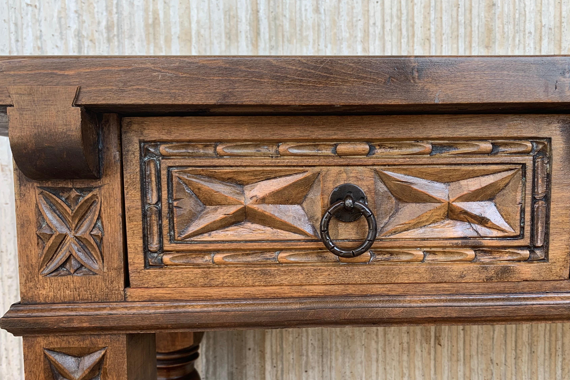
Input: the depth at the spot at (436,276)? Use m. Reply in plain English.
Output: Around 0.485 m.
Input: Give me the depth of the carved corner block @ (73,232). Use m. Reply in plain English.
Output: About 0.464 m from the camera.
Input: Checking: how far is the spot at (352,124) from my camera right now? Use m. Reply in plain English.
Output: It's about 0.476 m away.
